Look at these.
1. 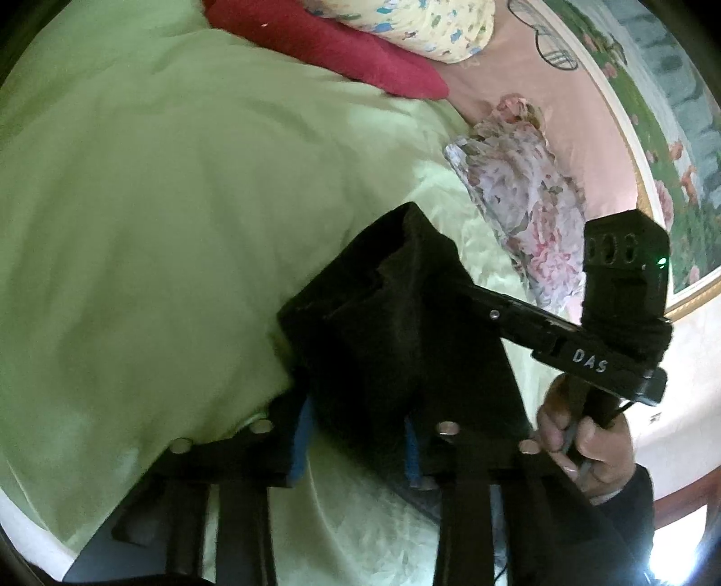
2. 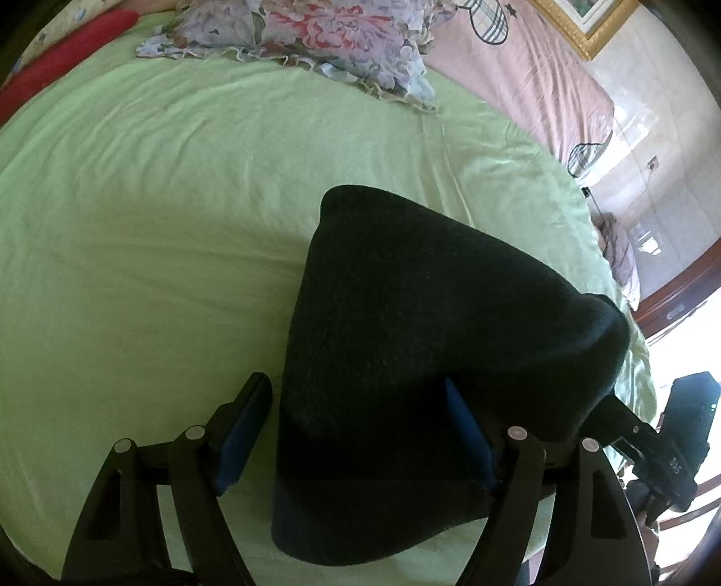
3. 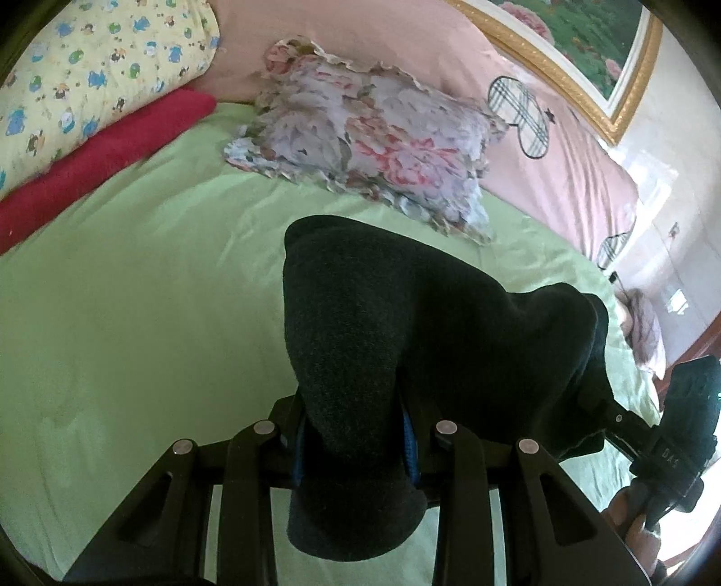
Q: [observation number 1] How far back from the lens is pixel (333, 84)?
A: roughly 8.3 inches
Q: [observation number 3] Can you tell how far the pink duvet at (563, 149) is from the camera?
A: roughly 18.1 inches
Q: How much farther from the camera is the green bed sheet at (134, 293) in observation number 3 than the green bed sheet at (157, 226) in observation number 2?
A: 2.2 inches
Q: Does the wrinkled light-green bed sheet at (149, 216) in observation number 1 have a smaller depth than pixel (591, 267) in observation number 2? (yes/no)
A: yes
